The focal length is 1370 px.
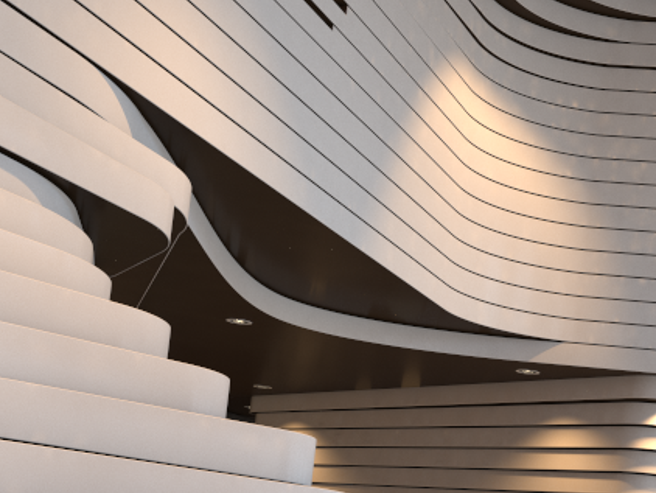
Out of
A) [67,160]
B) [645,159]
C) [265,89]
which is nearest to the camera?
[67,160]

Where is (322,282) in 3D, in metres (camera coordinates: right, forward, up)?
(-0.04, 9.32, -0.25)

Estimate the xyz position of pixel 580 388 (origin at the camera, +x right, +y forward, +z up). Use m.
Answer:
(2.02, 10.85, -1.12)

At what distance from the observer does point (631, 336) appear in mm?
10289

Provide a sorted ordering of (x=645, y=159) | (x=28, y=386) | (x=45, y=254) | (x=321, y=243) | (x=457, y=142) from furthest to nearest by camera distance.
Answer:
(x=645, y=159), (x=457, y=142), (x=321, y=243), (x=45, y=254), (x=28, y=386)

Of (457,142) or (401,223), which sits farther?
(457,142)

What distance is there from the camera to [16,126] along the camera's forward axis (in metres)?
5.07

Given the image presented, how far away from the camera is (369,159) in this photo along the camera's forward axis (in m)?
8.35

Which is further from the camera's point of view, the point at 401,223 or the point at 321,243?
the point at 401,223

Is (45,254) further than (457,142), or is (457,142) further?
(457,142)

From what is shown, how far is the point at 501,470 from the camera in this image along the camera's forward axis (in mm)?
11671

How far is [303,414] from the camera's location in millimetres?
13886

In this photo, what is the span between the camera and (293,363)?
39.1 feet

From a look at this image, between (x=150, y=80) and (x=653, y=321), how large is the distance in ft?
17.9

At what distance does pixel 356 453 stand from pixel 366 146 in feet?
18.1

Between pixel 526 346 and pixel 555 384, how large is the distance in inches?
33.7

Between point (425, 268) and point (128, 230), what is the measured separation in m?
3.63

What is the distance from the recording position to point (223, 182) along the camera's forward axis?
7.19 metres

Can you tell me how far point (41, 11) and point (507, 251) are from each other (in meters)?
5.63

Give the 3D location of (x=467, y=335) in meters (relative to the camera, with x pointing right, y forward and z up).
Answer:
(1.06, 10.46, -0.67)

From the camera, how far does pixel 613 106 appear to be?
10.8 metres

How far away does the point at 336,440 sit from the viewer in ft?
44.0

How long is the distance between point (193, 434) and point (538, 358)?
21.0 ft
